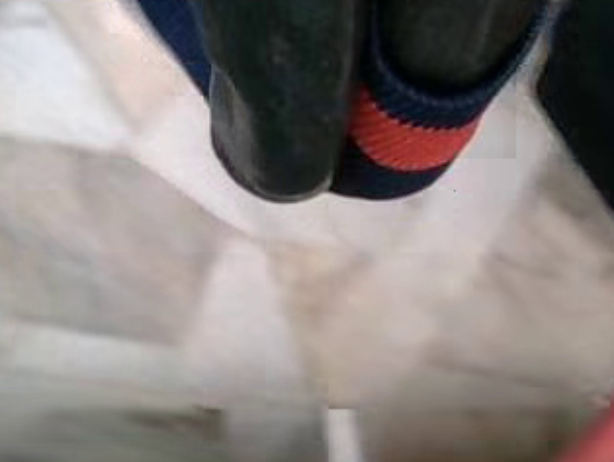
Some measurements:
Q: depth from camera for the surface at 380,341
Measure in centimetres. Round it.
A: Roughly 102 centimetres.
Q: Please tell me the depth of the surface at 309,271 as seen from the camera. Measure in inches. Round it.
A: Its depth is about 37 inches.
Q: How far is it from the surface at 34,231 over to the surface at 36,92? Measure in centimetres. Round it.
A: The distance is about 17 centimetres.
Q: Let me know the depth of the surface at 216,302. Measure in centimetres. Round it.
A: That's 96 centimetres.
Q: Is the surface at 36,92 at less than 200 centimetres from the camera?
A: Yep.
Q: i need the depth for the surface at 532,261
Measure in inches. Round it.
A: The depth is 38 inches.
